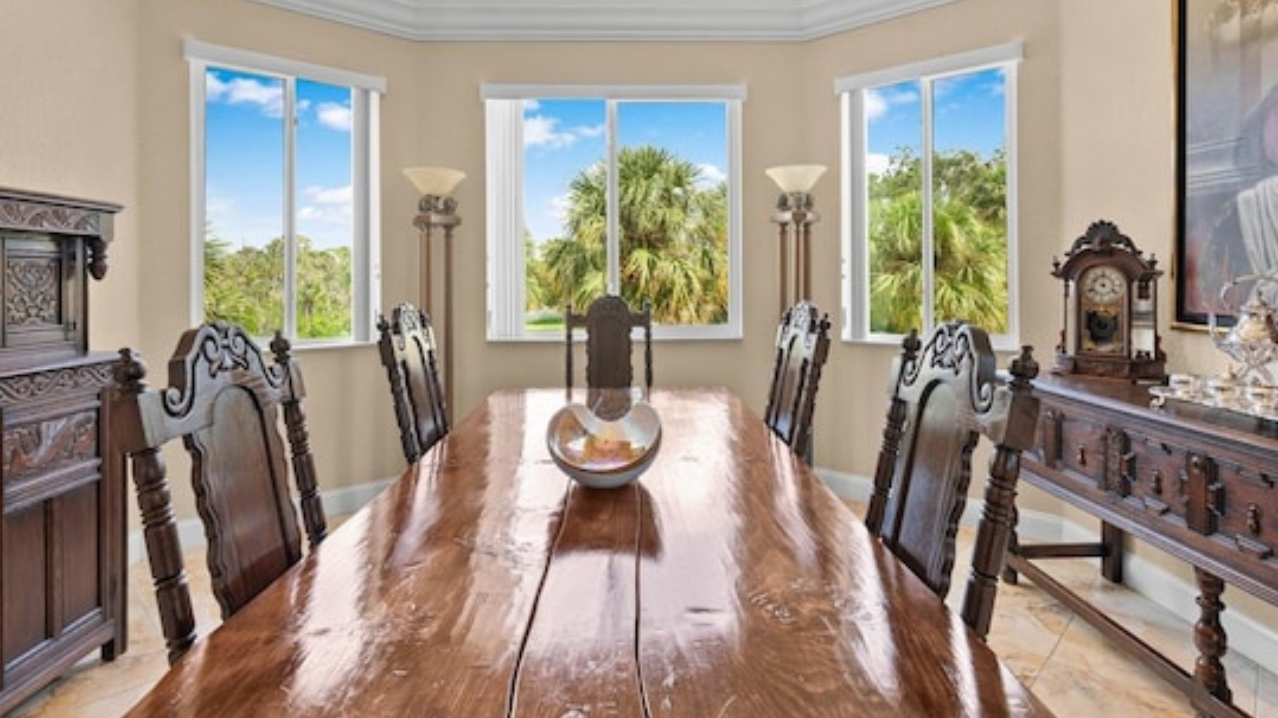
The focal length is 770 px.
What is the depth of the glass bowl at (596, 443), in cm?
172.2
